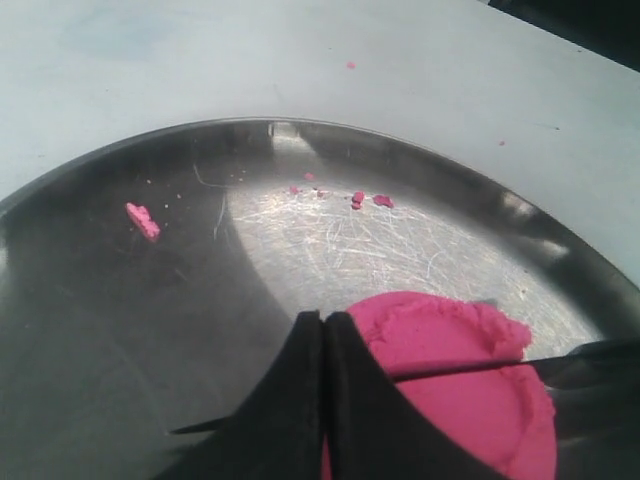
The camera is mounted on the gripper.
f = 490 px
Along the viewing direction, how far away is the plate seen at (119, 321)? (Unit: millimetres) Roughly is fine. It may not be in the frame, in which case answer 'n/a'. 142
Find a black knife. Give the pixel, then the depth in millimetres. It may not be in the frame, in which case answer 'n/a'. (460, 366), 134 millimeters
